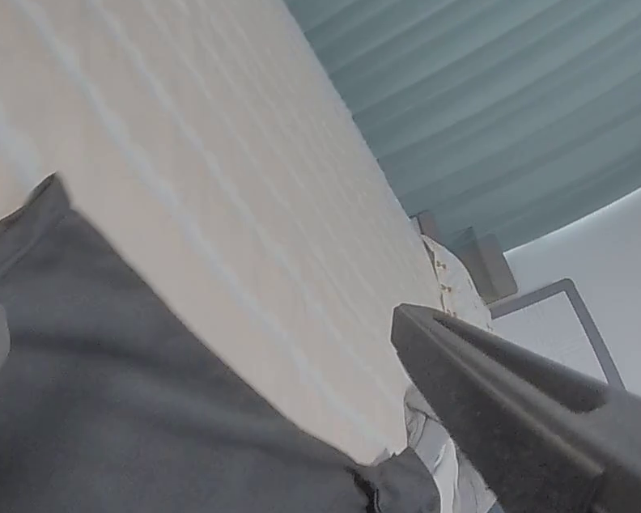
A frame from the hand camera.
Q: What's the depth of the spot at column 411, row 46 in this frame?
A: around 54.3 in
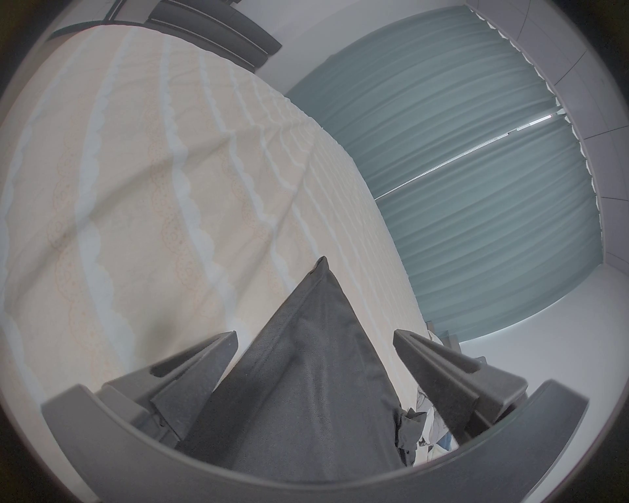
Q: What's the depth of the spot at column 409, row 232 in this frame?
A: around 52.7 in
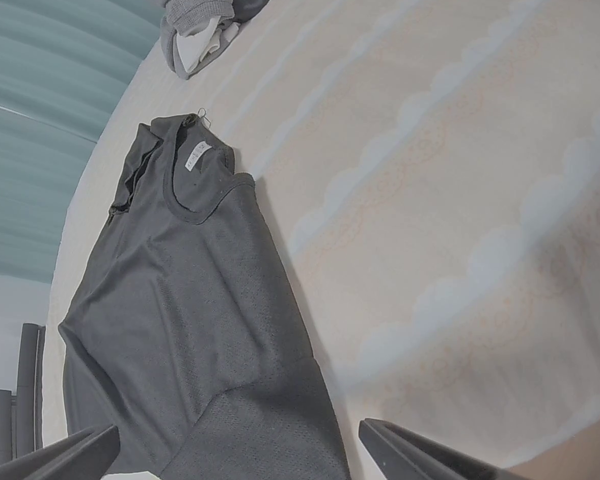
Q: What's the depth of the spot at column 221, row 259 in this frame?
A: around 6.7 in
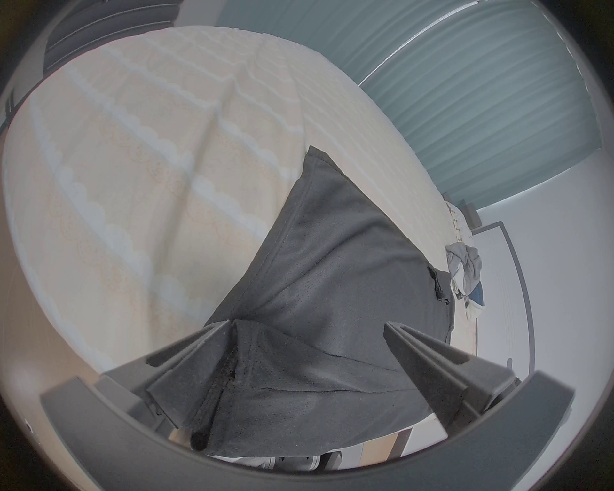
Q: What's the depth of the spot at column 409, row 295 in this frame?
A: around 9.6 in
